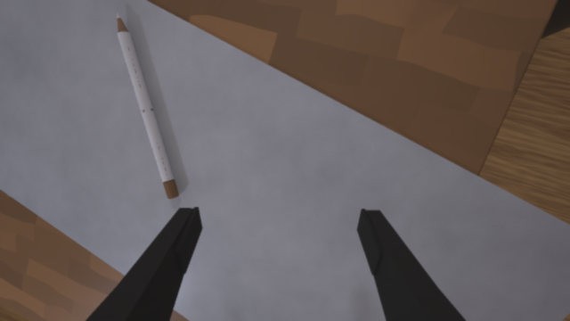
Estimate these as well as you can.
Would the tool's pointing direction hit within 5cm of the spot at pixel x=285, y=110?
Yes.

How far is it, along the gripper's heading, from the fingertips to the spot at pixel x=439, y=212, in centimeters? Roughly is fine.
3cm forward.

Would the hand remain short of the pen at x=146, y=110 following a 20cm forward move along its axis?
No.

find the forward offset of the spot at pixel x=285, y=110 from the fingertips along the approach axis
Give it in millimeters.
Still 76mm.

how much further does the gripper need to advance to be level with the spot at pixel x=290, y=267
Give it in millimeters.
32mm from the fingertips.

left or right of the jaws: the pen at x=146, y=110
Looks like left.

